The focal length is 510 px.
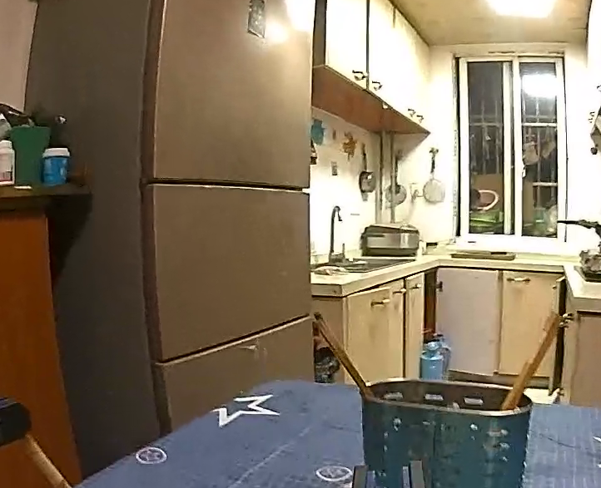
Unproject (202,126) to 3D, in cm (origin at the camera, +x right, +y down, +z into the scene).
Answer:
(-21.0, -25.2, 105.8)

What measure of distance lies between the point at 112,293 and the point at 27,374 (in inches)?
10.03

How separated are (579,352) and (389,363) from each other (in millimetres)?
998

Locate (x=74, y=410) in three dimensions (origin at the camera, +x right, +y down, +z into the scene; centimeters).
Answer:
(-58.6, 38.7, 116.1)

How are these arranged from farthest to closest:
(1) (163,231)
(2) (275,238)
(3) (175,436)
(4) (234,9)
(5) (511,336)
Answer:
(5) (511,336) > (2) (275,238) > (4) (234,9) > (1) (163,231) > (3) (175,436)

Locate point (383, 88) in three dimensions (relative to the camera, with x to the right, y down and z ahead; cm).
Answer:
(40.6, -83.1, 259.9)

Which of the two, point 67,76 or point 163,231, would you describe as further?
point 67,76

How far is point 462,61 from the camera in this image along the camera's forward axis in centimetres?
350.9

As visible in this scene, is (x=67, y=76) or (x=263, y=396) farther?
(x=67, y=76)

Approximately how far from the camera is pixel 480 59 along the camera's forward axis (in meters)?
3.44

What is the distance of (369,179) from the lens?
137.05 inches

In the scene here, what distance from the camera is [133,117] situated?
998 millimetres

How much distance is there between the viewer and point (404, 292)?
97.08 inches

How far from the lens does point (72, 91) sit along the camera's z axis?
3.750 ft

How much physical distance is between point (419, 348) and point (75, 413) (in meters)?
2.02

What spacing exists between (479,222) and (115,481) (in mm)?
3377

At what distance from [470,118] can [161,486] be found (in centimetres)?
350.4

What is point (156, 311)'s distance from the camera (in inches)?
38.27

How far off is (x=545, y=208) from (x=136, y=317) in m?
3.12

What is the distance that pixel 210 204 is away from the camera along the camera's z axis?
108.6 centimetres

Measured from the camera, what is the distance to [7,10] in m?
1.20

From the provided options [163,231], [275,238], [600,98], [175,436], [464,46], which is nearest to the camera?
[175,436]

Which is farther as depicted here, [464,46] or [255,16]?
[464,46]
